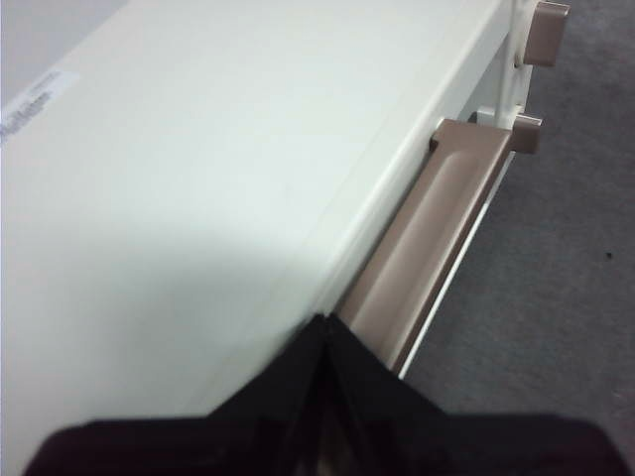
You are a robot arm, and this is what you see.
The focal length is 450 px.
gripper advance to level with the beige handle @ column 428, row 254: 0.03 m.
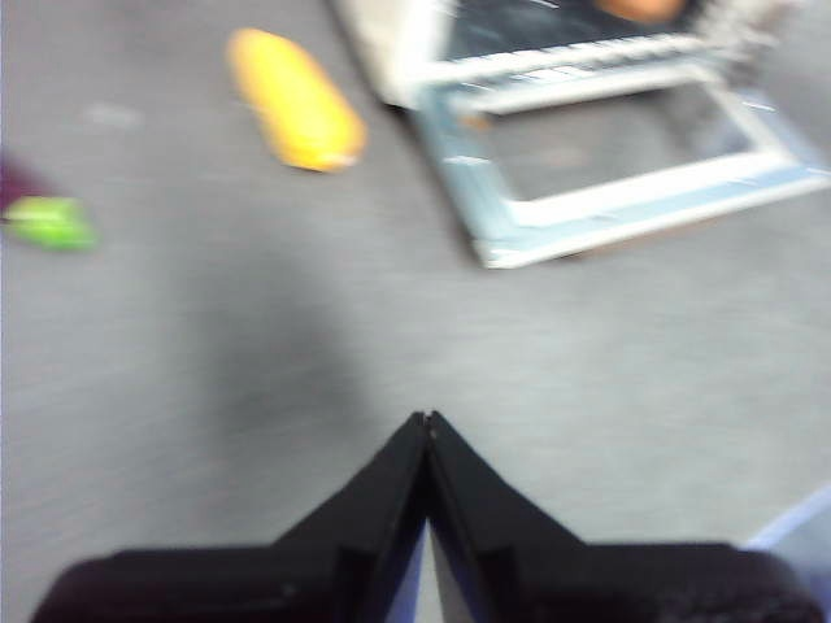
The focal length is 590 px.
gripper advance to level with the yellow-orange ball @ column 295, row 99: 0.33 m.
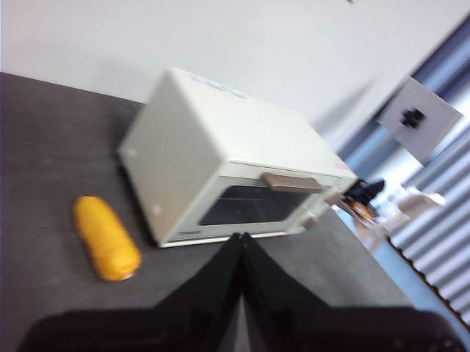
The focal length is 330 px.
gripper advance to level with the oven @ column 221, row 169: 0.28 m.
